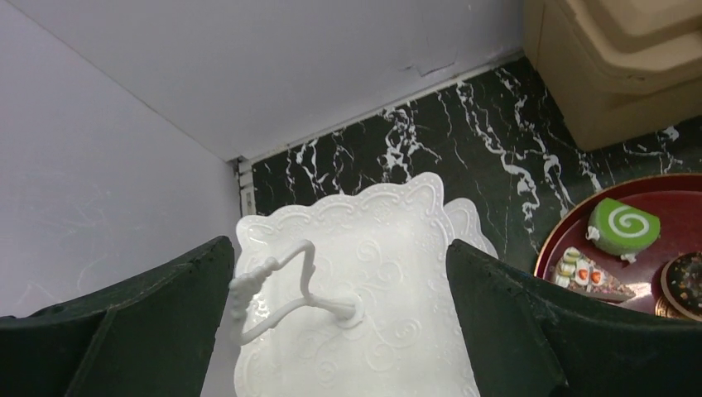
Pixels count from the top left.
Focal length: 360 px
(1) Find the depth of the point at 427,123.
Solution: approximately 55 centimeters
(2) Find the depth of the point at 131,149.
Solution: approximately 46 centimeters
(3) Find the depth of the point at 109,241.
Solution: approximately 38 centimeters
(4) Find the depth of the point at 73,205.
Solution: approximately 36 centimeters
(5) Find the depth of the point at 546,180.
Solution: approximately 46 centimeters
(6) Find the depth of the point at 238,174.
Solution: approximately 68 centimeters
